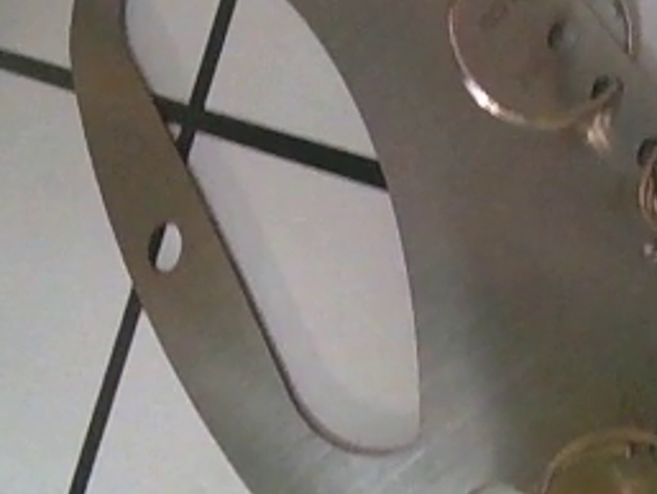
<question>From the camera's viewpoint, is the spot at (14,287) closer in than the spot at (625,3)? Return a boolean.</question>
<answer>False</answer>
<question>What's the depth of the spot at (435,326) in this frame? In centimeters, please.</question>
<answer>The spot at (435,326) sits about 12.8 centimetres away.</answer>
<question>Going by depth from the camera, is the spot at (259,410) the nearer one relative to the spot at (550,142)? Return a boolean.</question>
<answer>False</answer>
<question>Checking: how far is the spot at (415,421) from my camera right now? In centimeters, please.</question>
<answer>Maybe 12.9 centimetres.</answer>
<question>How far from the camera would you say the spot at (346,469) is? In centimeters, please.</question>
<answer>13.4 centimetres from the camera.</answer>
